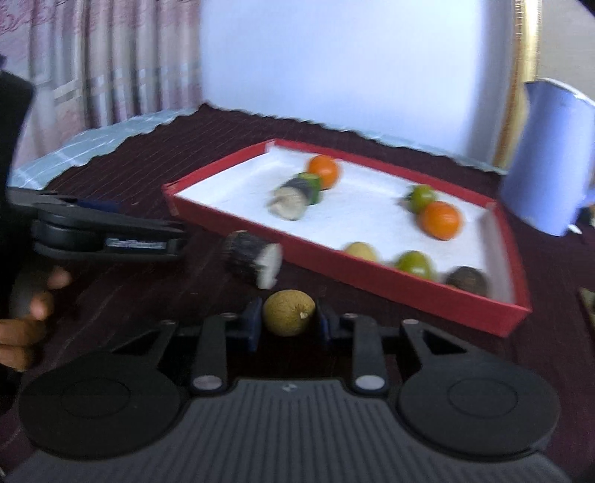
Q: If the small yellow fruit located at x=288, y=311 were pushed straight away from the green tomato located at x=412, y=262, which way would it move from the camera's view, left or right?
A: Left.
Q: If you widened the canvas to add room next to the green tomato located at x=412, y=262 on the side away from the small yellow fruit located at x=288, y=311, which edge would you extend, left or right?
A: Right.
